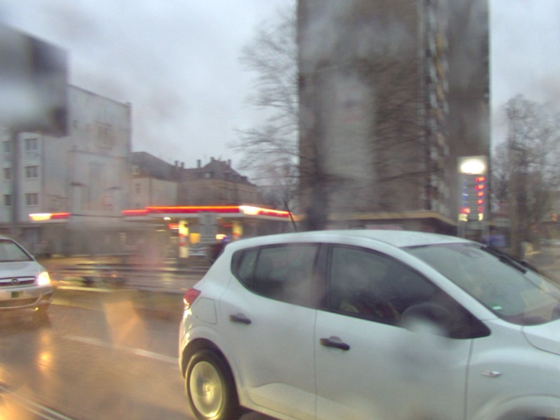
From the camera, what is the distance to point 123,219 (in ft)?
44.7

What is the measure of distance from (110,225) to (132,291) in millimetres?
1778

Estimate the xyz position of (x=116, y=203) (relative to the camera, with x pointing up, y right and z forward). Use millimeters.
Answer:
(166, -4221, 13546)

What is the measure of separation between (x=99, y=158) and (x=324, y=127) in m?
7.86

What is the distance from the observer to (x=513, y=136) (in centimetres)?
3209

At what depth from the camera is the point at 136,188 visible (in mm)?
13522

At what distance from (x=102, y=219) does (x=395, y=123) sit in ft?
27.9

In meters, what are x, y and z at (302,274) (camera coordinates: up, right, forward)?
(-0.48, 0.18, 3.75)

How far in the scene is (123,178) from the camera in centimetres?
1369

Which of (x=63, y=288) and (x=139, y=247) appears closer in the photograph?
(x=139, y=247)

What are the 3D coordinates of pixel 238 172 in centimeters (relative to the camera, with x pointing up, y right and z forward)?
(193, -211, 2660)

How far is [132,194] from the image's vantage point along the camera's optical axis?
44.3ft

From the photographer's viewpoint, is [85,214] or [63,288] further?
[63,288]

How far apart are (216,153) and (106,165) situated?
282 cm

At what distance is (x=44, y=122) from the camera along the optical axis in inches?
499

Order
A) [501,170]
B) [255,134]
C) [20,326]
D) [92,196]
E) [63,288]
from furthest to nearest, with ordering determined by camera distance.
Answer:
1. [255,134]
2. [501,170]
3. [63,288]
4. [92,196]
5. [20,326]

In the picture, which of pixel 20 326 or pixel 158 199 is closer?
pixel 20 326

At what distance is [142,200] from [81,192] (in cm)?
144

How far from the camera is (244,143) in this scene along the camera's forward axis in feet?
99.0

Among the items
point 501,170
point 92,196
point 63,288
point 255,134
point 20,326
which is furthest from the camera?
point 255,134

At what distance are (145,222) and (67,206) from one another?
1.89 metres

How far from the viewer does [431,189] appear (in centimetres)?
1684

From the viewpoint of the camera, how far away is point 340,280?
3979mm
